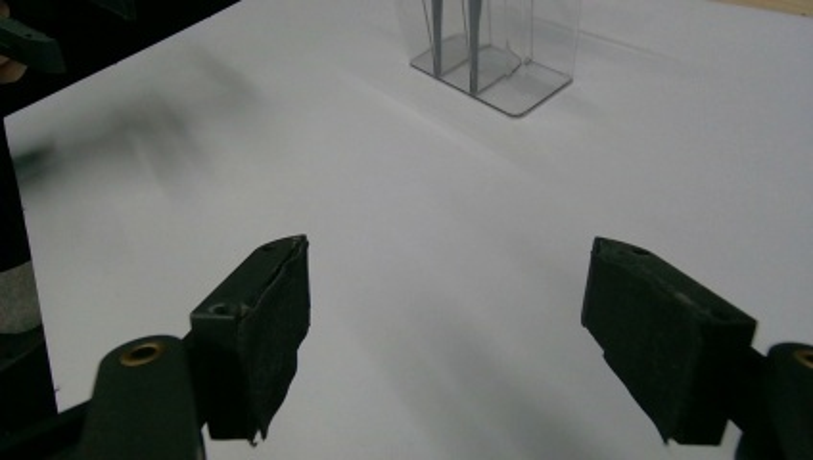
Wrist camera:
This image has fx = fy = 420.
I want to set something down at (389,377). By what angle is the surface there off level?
0°

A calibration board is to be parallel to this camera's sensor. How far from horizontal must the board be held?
41°

